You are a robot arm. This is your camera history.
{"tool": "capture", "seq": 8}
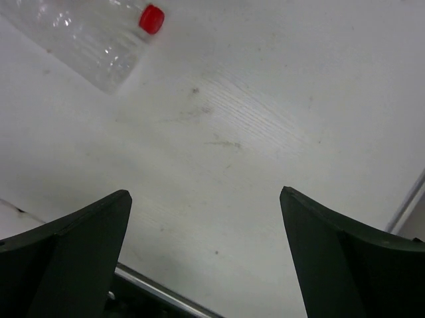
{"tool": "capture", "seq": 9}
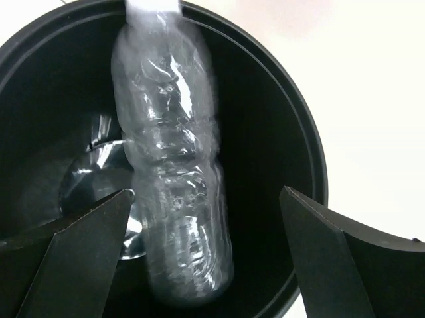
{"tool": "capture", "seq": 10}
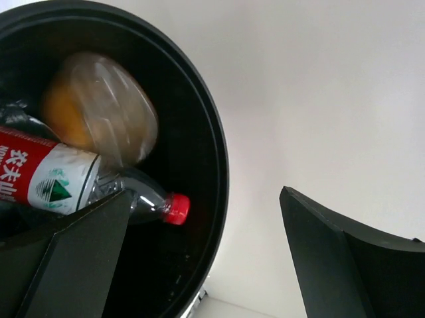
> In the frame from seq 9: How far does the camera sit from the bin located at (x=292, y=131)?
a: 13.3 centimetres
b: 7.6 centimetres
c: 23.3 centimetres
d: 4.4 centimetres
c
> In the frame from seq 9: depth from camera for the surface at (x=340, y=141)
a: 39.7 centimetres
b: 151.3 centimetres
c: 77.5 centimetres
a
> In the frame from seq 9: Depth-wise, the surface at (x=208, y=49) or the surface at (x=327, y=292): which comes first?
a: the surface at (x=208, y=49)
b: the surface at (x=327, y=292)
b
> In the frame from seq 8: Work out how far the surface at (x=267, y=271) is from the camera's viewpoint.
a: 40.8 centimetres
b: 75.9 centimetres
a
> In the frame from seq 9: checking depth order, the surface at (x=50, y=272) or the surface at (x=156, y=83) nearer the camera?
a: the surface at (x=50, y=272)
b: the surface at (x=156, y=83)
a
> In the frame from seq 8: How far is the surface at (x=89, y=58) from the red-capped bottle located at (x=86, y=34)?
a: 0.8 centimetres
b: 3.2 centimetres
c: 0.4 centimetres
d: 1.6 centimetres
b
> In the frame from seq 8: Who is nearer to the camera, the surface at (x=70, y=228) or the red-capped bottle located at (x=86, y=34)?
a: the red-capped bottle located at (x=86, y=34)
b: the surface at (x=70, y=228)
b
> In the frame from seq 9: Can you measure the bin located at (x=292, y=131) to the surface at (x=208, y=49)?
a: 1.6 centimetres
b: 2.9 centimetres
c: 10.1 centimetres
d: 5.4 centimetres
c
